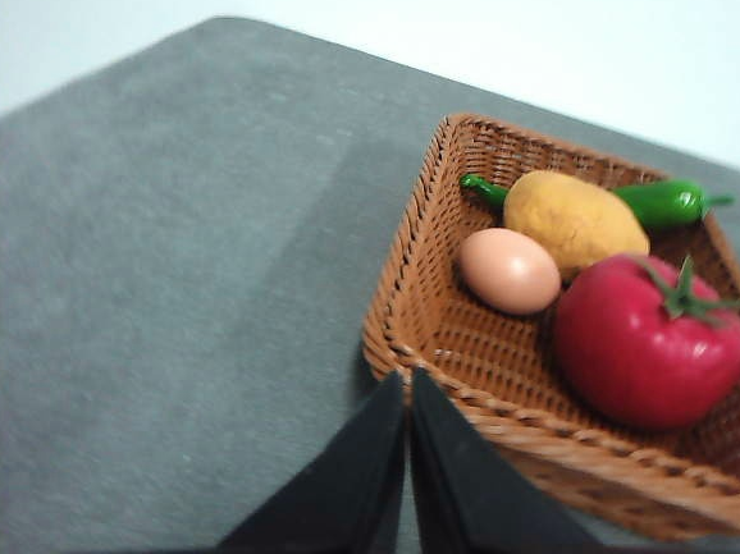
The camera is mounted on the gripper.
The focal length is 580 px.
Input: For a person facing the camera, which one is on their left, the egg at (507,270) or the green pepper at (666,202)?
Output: the green pepper
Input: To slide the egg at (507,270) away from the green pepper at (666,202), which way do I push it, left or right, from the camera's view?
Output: left
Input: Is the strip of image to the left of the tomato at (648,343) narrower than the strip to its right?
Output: no
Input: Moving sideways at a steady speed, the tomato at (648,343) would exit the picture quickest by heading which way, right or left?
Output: right
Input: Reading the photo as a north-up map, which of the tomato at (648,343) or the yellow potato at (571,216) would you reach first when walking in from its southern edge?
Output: the tomato
